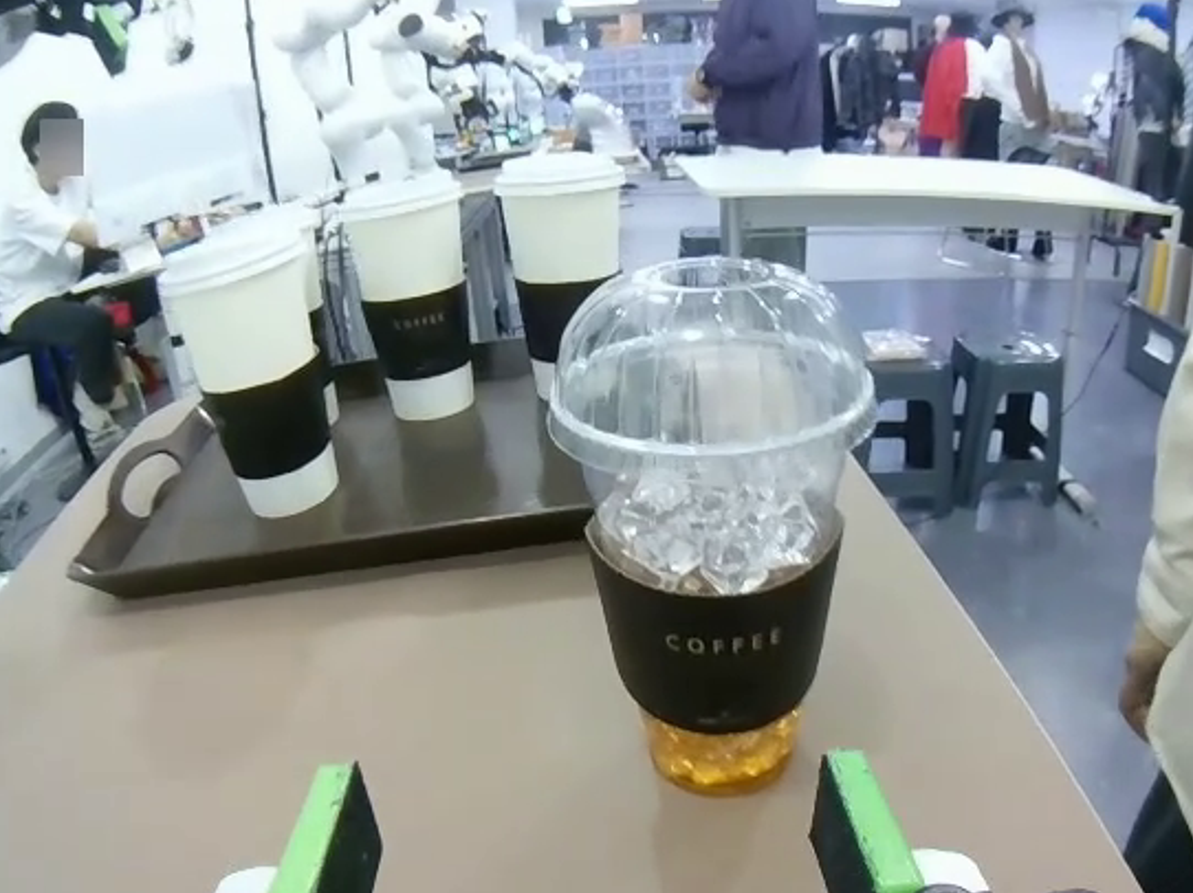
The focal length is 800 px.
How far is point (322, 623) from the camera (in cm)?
37.3
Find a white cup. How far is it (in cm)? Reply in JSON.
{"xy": [230, 289], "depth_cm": 36.4}
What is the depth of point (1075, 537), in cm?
189.5
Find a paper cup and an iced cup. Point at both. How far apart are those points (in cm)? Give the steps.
Paper cup: pixel (557, 199), depth ≈ 47.4 cm
Iced cup: pixel (714, 386), depth ≈ 19.4 cm
Gap in the image plane ≈ 19.3 cm
Depth gap = 47.4 - 19.4 = 28.0 cm
Distance = √(gap in the image plane² + depth gap²) = √(19.3² + 28.0²) = 34.0 cm
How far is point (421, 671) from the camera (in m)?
0.34
